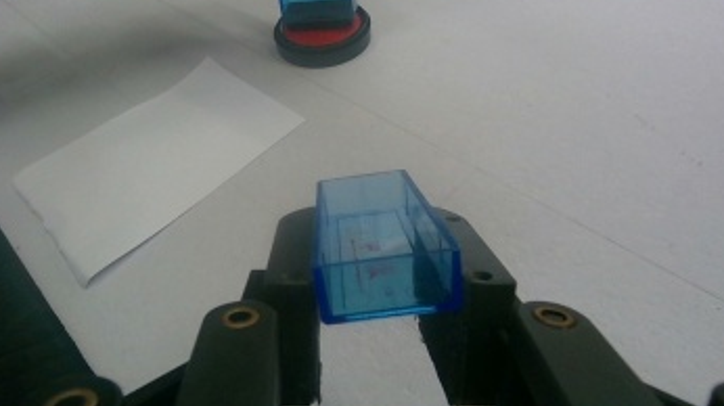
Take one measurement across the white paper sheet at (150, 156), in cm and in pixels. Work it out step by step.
True size ≈ 15.1 cm
Edges: (49, 232), (247, 84)
Size in the image = √((247 - 49)² + (232 - 84)²) = 247 px
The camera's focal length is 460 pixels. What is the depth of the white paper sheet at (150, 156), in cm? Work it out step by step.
Depth = focal length · true size / size in the image = 460 · 15.1 / 247 = 28.1 cm
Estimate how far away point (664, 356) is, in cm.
17.4
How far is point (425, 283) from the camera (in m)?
0.081
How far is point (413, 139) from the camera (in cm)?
25.9
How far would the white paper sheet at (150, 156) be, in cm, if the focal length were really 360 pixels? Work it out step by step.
Depth = focal length · true size / size in the image = 360 · 15.1 / 247 = 22.0 cm
